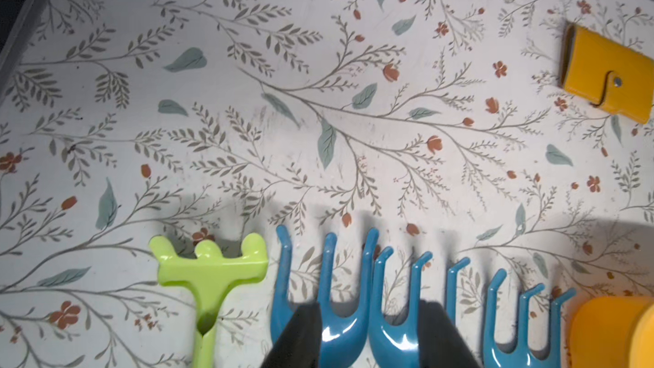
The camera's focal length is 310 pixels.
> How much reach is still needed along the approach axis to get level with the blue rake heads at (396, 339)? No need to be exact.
8 cm
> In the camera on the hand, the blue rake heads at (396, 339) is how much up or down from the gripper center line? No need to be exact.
down: 14 cm
